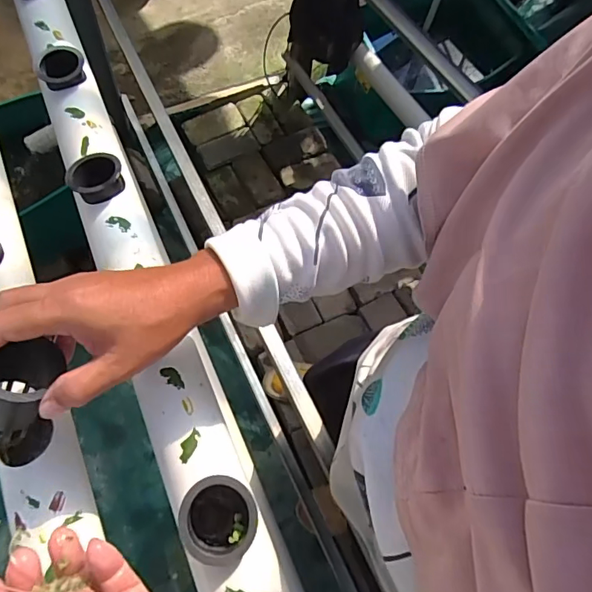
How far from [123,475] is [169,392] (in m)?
1.01

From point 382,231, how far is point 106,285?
7.32 inches

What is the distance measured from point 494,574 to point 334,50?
136.2 cm

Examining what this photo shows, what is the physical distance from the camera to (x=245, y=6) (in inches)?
81.31

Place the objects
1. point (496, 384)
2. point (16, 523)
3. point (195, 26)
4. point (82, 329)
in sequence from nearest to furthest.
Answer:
1. point (496, 384)
2. point (82, 329)
3. point (16, 523)
4. point (195, 26)

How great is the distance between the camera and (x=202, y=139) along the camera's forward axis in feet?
5.30

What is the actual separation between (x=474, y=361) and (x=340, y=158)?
1.52 m

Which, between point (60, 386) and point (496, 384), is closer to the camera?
point (496, 384)

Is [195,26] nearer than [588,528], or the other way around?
[588,528]

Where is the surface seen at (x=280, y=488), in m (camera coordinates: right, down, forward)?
(-0.050, 0.486, 1.278)

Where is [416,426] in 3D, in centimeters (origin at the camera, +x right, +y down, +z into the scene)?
(7.5, 8.1, 32.7)

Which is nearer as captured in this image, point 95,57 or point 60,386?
point 60,386

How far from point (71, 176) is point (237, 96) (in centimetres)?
145.8

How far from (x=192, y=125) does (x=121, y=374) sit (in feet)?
4.96

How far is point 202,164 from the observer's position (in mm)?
1593

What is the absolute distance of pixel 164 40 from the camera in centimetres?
187.9

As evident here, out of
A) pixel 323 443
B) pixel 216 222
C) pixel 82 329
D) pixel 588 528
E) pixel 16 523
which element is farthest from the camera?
pixel 216 222

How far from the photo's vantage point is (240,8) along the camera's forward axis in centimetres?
205.7

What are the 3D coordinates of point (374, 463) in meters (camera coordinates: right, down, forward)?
(0.053, 0.116, 0.359)

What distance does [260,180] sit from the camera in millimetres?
1561

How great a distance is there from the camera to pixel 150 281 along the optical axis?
0.29 m

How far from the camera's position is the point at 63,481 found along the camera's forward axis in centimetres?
34.6

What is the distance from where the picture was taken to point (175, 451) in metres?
0.36
